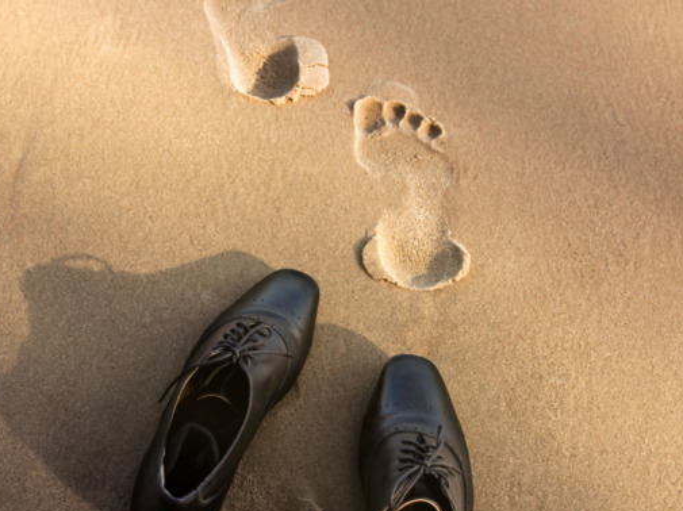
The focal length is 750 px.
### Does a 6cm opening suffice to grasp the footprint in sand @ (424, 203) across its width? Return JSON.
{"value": false}

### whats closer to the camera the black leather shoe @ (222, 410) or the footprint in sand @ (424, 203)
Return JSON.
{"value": "black leather shoe"}

